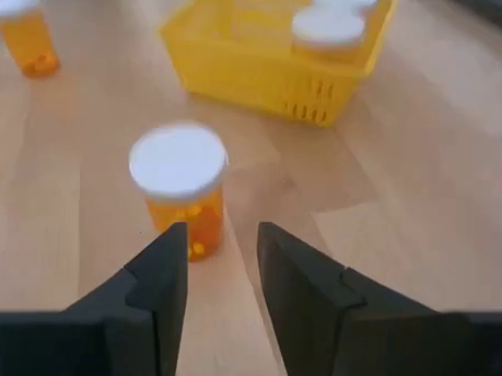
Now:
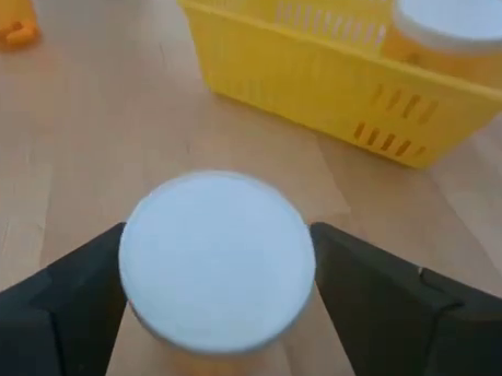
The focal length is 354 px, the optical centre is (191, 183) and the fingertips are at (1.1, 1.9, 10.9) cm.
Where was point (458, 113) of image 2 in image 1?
[336, 86]
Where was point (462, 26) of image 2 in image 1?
[331, 32]
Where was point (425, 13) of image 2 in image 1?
[312, 27]
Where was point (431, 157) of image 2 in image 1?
[331, 117]
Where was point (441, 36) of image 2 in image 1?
[321, 39]
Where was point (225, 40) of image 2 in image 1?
[191, 56]
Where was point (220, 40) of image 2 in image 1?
[188, 56]
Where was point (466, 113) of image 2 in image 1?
[340, 86]
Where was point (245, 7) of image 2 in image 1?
[208, 30]
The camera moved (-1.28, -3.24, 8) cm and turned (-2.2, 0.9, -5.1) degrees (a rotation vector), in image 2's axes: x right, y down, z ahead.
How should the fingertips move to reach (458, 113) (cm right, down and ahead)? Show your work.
Same point in image 1: (336, 86)
Lens distortion: small
With the camera's turn undone = (336, 86) rotated by (2.2, -0.9, 5.1) degrees = (340, 85)
Parallax in x = 340 − 458 = -118 px
Pixels from centre = 340 − 191 = 149 px
Depth = (focal length × move right − pixels from centre × move ahead) ÷ parallax = (354 × (-1.28) − 149 × 8) ÷ (-118) = (-453.12 − 1192) ÷ (-118) = -1645.12 ÷ (-118) = 13.9 cm
Right of the camera ≈ 10.7 cm
Down from the camera ≈ -2.8 cm
Offset = (right, down, depth) − fingertips = (10.7, -2.8, 13.9) − (1.1, 1.9, 10.9) = (9.6, -4.7, 3.0) cm
Would the fingertips close on that exact spot? no
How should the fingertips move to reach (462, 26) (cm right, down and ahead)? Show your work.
Same point in image 1: (331, 32)
Lens distortion: small
With the camera's turn undone = (331, 32) rotated by (2.2, -0.9, 5.1) degrees = (340, 30)
Parallax in x = 340 − 462 = -122 px
Pixels from centre = 340 − 191 = 149 px
Depth = (focal length × move right − pixels from centre × move ahead) ÷ parallax = (354 × (-1.28) − 149 × 8) ÷ (-122) = (-453.12 − 1192) ÷ (-122) = -1645.12 ÷ (-122) = 13.5 cm
Right of the camera ≈ 10.5 cm
Down from the camera ≈ -6.0 cm
Offset = (right, down, depth) − fingertips = (10.5, -6.0, 13.5) − (1.1, 1.9, 10.9) = (9.4, -7.9, 2.6) cm
Would the fingertips close on that exact spot? no
